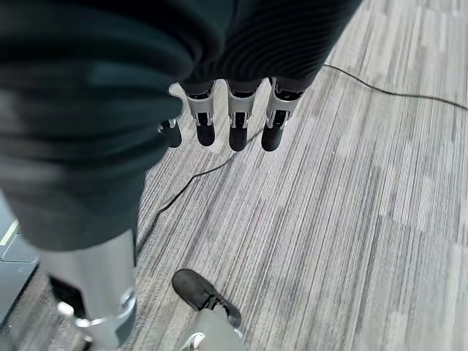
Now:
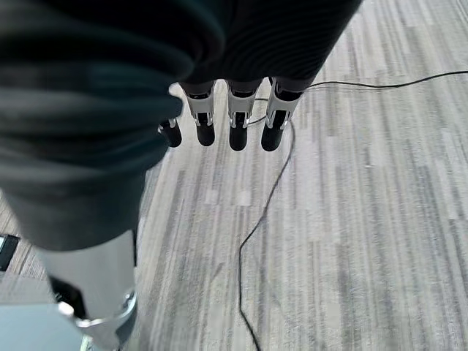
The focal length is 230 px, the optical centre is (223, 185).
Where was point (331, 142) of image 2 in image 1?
[312, 122]
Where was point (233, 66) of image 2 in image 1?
on the gripper
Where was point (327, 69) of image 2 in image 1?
[336, 55]
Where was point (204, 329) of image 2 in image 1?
hidden
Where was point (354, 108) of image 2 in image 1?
[344, 99]
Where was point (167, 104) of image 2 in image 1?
on the gripper
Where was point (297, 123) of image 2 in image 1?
hidden
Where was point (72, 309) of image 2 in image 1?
on the gripper
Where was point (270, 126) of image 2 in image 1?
on the gripper
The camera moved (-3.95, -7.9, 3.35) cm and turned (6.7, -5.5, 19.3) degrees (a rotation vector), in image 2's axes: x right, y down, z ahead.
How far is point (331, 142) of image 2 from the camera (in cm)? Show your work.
Match in image 1: (312, 122)
Lens distortion: small
Corrected for the turn = (312, 122) rotated by (-6.7, 5.5, -19.3) degrees = (313, 118)
Parallax in y = 118 - 142 = -24 px
Pixels from centre = 118 - 185 = -67 px
Depth = (focal length * move down - pixels from centre * move ahead) / parallax = (230 * (-7.9) - (-67) * 3.35) / (-24) = (-1817 - (-224.45)) / (-24) = -1592.55 / (-24) = 66.4 cm
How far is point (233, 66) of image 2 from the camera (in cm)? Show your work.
Match in image 1: it moves with the camera, so can't triangulate
Depth ~ 8.6 cm
